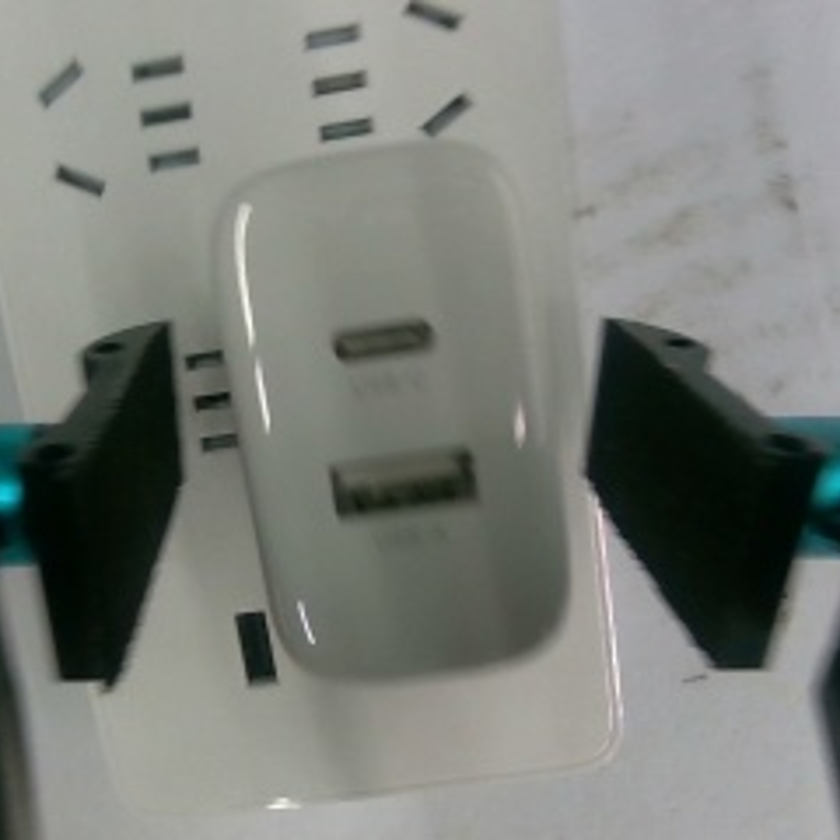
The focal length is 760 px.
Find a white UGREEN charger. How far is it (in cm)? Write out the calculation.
Position in the image: (393, 425)
Edge pixels: (350, 156), (434, 671)
Size in the image = sqrt((434 - 350)^2 + (671 - 156)^2) = 522 px
Real size ≈ 7.5 cm
Depth = focal length * real size / size in the image = 760 * 7.5 / 522 = 10.9 cm
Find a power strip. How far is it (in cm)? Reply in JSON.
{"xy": [131, 99], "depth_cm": 10.9}
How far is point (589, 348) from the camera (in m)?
0.14
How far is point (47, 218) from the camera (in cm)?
11.2
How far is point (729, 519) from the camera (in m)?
0.07
